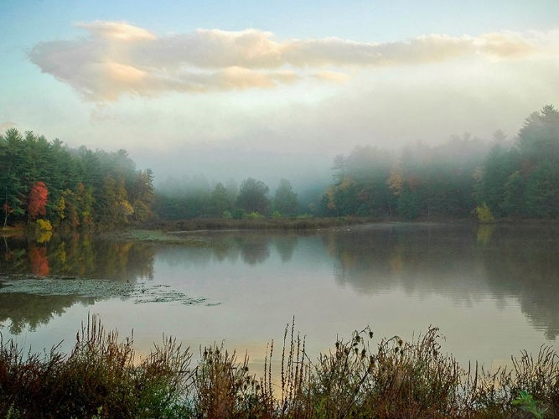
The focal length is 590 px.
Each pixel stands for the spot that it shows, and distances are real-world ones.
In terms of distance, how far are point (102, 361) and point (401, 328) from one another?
7.44 metres

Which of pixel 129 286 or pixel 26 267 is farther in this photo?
pixel 26 267

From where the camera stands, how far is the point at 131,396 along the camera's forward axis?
5.74 m

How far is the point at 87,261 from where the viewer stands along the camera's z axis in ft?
88.0

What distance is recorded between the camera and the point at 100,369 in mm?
6305

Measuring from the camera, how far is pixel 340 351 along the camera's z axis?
18.3ft

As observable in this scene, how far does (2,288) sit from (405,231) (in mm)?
39054

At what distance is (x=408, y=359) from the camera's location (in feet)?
21.3

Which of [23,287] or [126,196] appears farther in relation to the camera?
[126,196]

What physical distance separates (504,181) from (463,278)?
167ft

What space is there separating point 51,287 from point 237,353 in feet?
33.8

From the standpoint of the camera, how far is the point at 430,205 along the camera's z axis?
79581mm

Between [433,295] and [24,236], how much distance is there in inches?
1555

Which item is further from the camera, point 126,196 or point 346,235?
point 126,196

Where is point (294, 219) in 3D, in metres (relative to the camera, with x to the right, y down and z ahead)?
(1.67, 1.16, 64.75)

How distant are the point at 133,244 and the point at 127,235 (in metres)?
11.1

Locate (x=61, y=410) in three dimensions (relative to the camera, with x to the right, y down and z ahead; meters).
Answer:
(-2.19, 2.02, 5.90)

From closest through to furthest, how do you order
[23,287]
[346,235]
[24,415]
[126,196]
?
1. [24,415]
2. [23,287]
3. [346,235]
4. [126,196]

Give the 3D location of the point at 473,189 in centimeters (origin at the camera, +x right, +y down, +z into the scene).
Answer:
(2519, -256, 7632)

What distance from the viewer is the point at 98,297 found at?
1623 cm

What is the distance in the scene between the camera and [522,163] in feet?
212

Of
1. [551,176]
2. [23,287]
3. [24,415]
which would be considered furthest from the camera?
[551,176]

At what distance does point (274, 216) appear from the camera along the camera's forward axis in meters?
78.8
